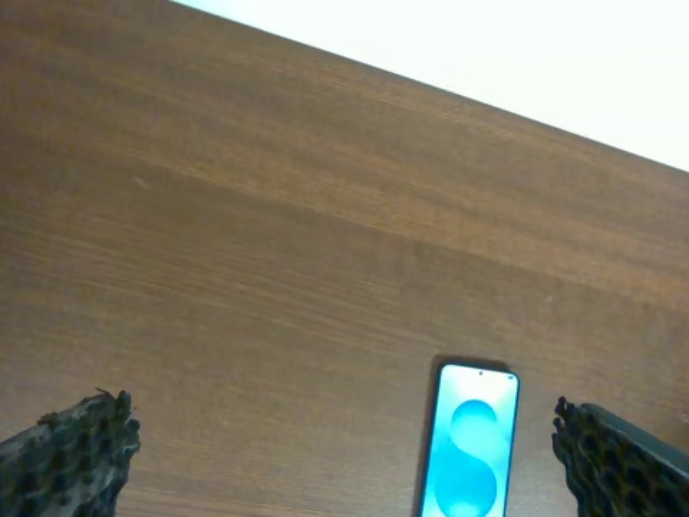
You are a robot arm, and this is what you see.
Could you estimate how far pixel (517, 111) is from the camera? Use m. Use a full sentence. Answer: Pixel (517, 111) has a depth from the camera of 0.457 m.
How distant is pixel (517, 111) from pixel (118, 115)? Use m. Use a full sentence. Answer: distance from pixel (118, 115) to pixel (517, 111) is roughly 0.368 m
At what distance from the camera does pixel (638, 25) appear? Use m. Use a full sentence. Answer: From where the picture was taken, pixel (638, 25) is about 0.319 m away.
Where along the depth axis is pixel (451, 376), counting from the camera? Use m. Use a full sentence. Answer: The scene depth at pixel (451, 376) is 0.406 m.
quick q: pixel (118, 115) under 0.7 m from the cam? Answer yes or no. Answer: yes
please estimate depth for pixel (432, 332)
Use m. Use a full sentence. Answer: The estimated depth of pixel (432, 332) from the camera is 0.417 m.
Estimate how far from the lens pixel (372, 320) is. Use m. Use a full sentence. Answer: The range from the camera to pixel (372, 320) is 0.409 m.
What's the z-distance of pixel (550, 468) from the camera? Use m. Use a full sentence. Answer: Pixel (550, 468) appears at a camera distance of 0.418 m.
